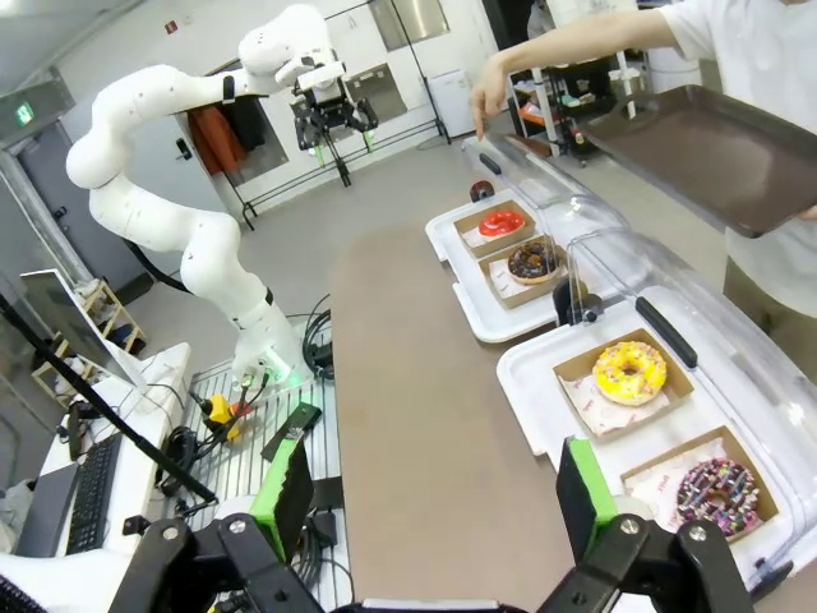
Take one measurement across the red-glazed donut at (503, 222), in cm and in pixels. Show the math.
Real size ≈ 8.8 cm
Edges: (481, 223), (524, 223)
Size in pixels = 524 − 481 = 43 px
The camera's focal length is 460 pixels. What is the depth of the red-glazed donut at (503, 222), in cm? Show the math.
Distance = focal length × real size ÷ size in pixels = 460 × 8.8 ÷ 43 = 94.1 cm
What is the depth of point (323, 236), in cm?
335.1
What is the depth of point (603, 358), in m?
0.57
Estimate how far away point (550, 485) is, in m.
0.51
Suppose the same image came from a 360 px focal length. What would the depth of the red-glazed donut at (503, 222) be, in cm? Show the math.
Distance = focal length × real size ÷ size in pixels = 360 × 8.8 ÷ 43 = 73.7 cm
